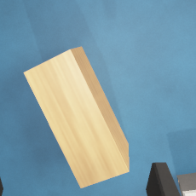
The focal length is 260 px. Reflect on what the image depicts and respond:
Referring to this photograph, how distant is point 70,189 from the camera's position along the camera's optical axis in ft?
0.744

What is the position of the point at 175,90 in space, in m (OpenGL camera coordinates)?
(0.056, 0.006, -0.199)

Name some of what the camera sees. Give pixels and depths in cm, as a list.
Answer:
- block (80, 117): 16.5 cm

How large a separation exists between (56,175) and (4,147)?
51 millimetres

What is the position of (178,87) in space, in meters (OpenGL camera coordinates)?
(0.058, 0.008, -0.198)

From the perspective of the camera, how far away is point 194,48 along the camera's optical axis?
191 millimetres

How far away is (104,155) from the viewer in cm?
17.0

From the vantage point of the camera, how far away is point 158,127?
207 millimetres

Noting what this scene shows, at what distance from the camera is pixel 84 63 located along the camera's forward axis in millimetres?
181

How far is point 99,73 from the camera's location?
201 mm

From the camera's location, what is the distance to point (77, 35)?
19.6cm

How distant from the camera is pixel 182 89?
198 mm
